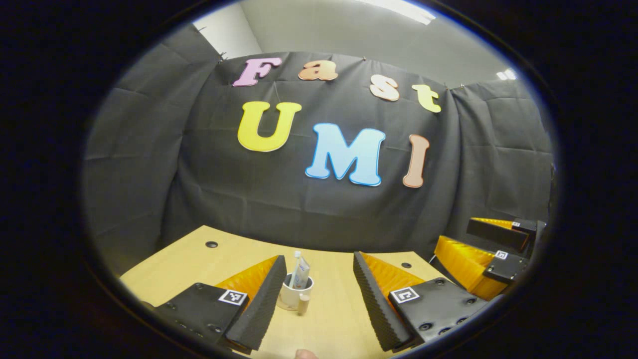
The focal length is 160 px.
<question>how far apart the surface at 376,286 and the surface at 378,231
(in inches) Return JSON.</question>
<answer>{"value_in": 33.9}</answer>
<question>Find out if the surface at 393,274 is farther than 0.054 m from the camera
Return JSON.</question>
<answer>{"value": true}</answer>
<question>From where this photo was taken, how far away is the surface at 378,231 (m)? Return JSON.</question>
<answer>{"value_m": 0.848}</answer>
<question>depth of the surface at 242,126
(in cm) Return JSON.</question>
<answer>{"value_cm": 78.8}</answer>
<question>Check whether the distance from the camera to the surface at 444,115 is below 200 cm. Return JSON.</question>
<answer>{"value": true}</answer>
